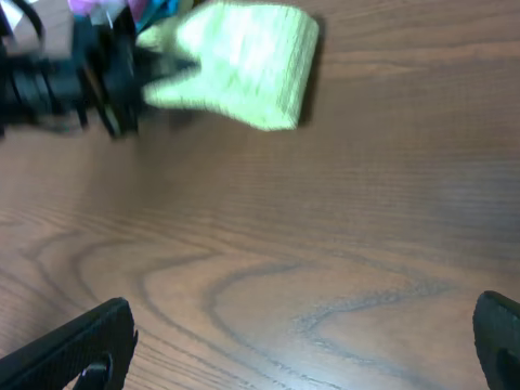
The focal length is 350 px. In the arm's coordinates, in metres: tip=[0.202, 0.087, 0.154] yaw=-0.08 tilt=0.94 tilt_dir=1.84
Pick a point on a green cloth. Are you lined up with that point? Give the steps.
Green cloth: pixel (249, 41)
Where the gripper would land if it went straight down: (403, 343)
Error right in the image ~ -0.107 m
Error up in the image ~ 0.271 m
Image right, in the arm's axes = (cos(yaw), sin(yaw)) = (cos(-0.08), sin(-0.08)) = (0.997, -0.080)
Image up, in the arm's axes = (-sin(yaw), cos(yaw)) = (0.080, 0.997)
Move = error right * image right + error up * image up = -0.107 * (0.997, -0.080) + 0.271 * (0.080, 0.997) = (-0.085, 0.279) m
New position = tip + move = (0.202, 0.087) + (-0.085, 0.279) = (0.117, 0.366) m
Length of the move = sqrt((-0.085)**2 + 0.279**2) = 0.292 m
Lined up (within 0.02 m)? 0.292 >= 0.02, so no
